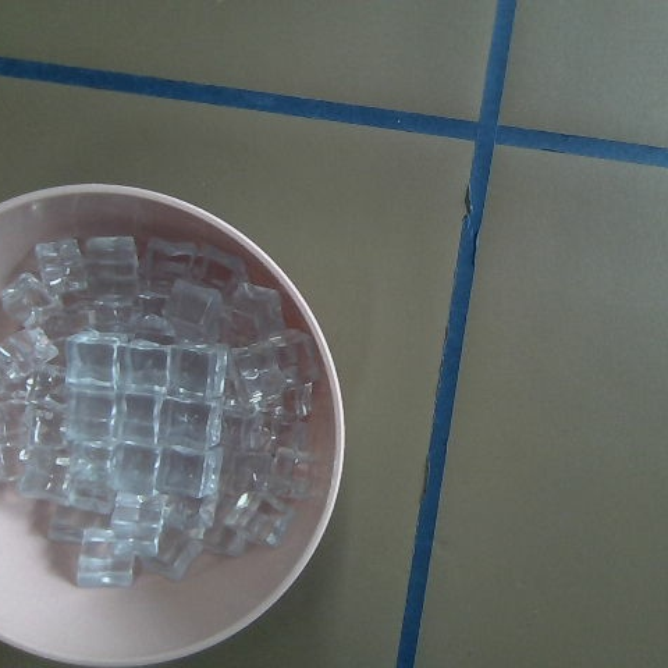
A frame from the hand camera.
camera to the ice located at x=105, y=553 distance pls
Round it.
Depth: 31 centimetres.

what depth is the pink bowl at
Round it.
Close to 30 centimetres.

